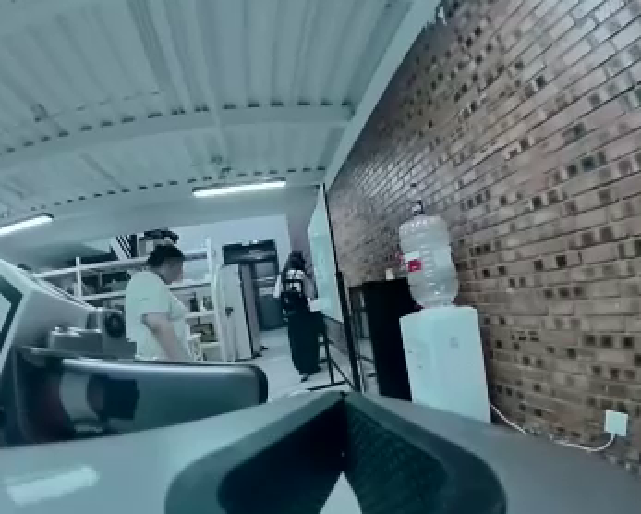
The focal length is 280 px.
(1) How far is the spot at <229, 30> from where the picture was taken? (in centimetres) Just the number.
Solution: 164.1
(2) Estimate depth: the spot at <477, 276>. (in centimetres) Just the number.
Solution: 128.9
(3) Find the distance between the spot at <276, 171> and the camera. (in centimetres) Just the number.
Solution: 406.7
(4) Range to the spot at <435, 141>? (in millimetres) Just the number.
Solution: 1457
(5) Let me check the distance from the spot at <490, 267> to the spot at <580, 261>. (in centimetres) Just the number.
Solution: 46.5
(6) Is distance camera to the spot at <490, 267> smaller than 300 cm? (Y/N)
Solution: Y.
